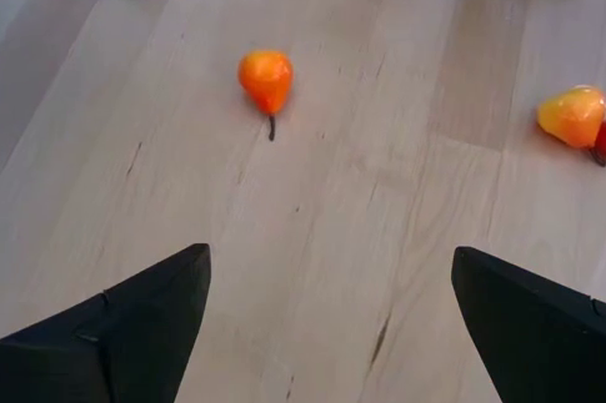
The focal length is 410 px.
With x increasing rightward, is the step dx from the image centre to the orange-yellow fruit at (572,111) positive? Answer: Yes.
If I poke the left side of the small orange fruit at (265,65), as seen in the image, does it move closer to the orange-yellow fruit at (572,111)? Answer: Yes.
